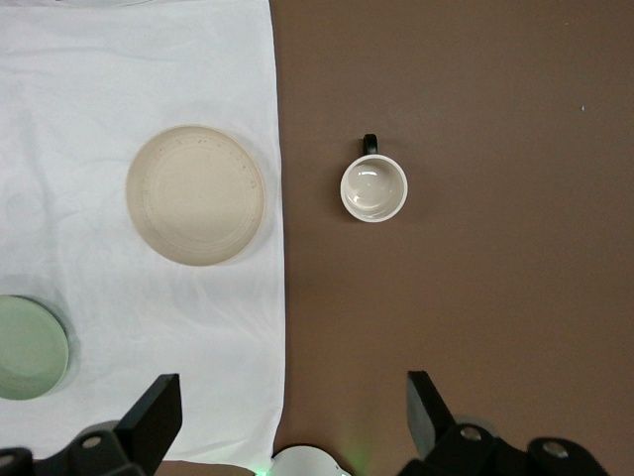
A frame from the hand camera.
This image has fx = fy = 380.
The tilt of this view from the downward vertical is 11°.
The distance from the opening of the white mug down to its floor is 2.1 inches.
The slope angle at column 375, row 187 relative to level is 9°.
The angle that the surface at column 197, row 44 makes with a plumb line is 90°.
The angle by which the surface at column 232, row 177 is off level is 1°.
